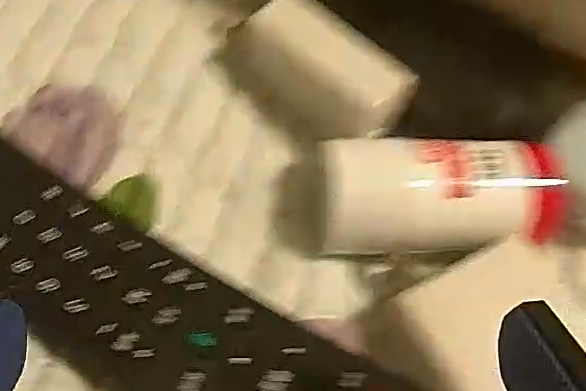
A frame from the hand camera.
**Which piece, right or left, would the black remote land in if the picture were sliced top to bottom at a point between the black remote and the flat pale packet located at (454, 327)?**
left

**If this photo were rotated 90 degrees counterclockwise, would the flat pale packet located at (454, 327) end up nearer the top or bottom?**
top

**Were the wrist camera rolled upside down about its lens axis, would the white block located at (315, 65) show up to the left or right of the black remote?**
left

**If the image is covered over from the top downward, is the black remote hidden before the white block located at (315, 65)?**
no

